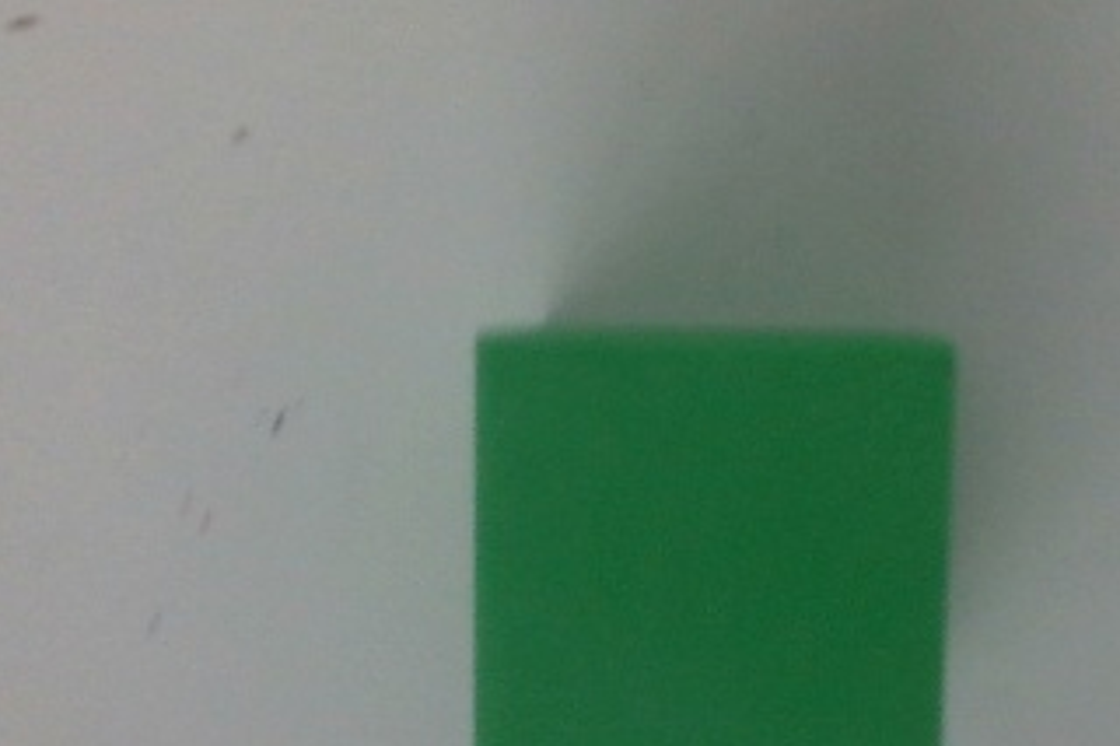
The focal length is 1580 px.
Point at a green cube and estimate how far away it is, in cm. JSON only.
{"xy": [712, 464], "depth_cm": 15.8}
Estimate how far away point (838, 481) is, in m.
0.158
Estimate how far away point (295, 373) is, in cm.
20.8
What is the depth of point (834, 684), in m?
0.160
